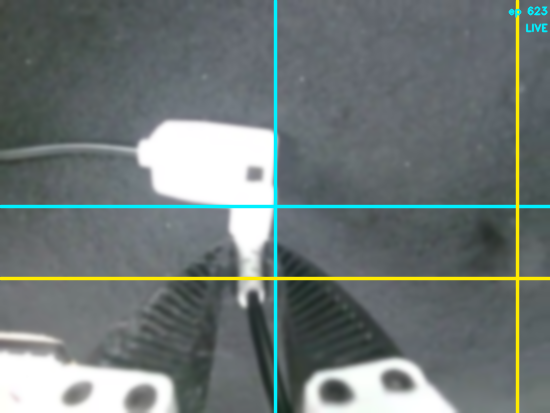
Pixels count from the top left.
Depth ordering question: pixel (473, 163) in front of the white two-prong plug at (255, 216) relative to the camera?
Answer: no
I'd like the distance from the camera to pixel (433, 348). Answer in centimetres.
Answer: 21.6 cm
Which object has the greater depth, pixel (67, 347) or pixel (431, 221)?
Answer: pixel (67, 347)
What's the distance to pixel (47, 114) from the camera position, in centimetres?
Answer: 16.6 cm
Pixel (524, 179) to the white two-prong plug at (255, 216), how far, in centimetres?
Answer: 11.6 cm
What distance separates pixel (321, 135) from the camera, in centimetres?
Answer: 16.1 cm
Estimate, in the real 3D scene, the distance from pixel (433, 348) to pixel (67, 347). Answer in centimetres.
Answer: 21.5 cm
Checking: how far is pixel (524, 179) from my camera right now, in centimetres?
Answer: 16.4 cm
